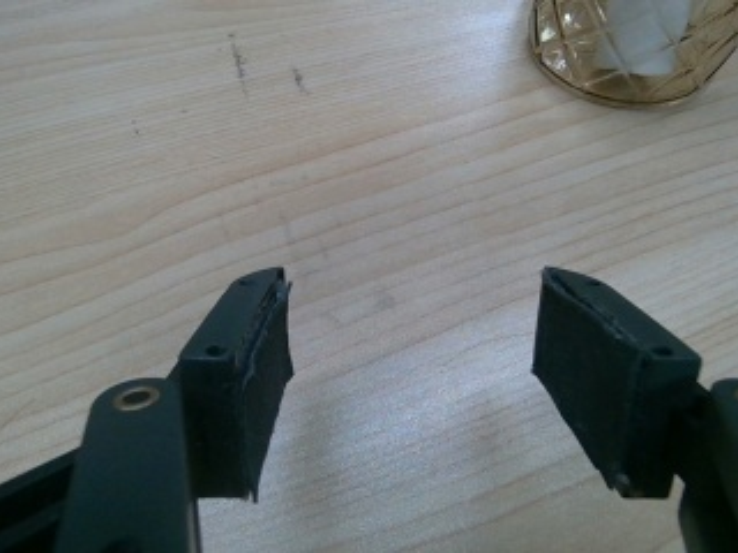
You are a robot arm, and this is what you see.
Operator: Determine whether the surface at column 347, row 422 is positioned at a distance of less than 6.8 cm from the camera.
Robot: No.
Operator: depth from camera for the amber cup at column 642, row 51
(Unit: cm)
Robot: Around 16.9 cm.
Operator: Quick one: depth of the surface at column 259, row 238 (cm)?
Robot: Around 15.8 cm.
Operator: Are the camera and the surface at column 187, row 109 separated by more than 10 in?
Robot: No.
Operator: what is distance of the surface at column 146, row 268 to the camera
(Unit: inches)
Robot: Around 6.1 in.
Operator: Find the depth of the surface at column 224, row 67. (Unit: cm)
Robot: Around 19.9 cm.
